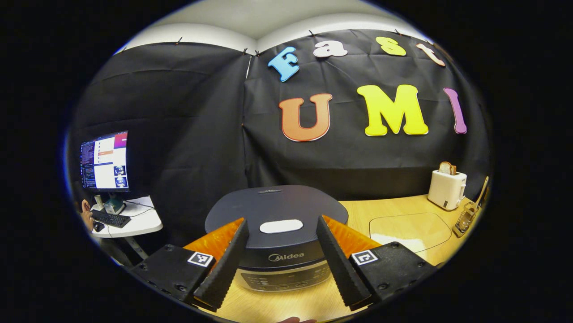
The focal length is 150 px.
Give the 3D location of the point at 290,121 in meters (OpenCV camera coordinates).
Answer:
(0.027, -0.255, 0.749)

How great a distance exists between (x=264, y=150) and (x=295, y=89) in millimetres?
454

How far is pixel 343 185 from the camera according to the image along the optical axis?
0.638 m

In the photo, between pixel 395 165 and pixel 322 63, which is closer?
pixel 395 165

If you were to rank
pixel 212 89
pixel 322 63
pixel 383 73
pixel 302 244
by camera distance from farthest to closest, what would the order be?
1. pixel 212 89
2. pixel 322 63
3. pixel 383 73
4. pixel 302 244

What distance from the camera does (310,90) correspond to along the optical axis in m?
0.688

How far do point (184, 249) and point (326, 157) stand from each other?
0.658 meters

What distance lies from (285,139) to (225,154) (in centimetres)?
39.2

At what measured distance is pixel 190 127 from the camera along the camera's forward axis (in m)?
0.683

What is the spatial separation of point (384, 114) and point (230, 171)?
3.024 feet

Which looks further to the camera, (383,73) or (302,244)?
(383,73)

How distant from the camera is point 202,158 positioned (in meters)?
0.739

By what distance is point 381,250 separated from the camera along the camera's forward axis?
0.201 feet

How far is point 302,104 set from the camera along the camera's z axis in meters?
0.719

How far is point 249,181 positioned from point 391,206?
82.2 centimetres

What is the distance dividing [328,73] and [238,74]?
2.251ft

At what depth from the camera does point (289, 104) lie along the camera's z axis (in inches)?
29.89

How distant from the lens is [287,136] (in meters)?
0.754

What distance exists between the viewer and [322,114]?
2.168ft

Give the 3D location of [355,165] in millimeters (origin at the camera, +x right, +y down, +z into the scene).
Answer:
(317, 15, 594)

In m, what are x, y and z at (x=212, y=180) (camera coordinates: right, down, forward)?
(-0.443, 0.122, 0.776)

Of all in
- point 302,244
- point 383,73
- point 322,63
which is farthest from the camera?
point 322,63

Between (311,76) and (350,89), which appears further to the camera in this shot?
(311,76)
